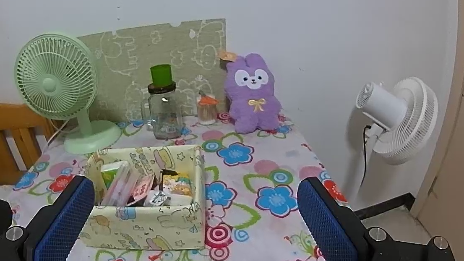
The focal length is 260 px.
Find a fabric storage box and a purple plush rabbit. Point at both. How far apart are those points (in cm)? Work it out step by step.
Fabric storage box: pixel (144, 227), depth ≈ 31.5 cm
Purple plush rabbit: pixel (249, 81), depth ≈ 65.8 cm
Offset in the image plane ≈ 30.7 cm
Depth offset = 65.8 - 31.5 = 34.3 cm
Straight-line distance = √(offset in the image plane² + depth offset²) = √(30.7² + 34.3²) = 46.0 cm
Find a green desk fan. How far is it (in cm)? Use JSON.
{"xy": [56, 75], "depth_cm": 50.5}
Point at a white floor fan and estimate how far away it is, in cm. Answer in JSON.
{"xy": [403, 115], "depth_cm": 58.6}
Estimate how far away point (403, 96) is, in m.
0.61
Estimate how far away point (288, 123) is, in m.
0.67
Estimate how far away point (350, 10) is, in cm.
67.3
